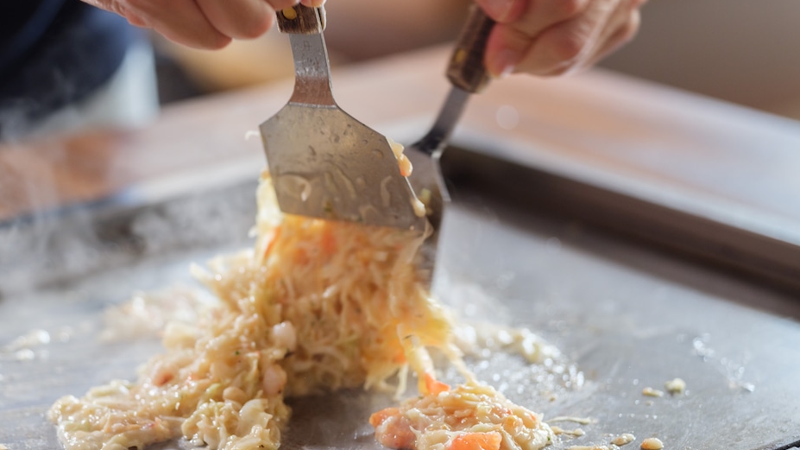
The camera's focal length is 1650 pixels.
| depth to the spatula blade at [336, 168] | 827 millimetres |
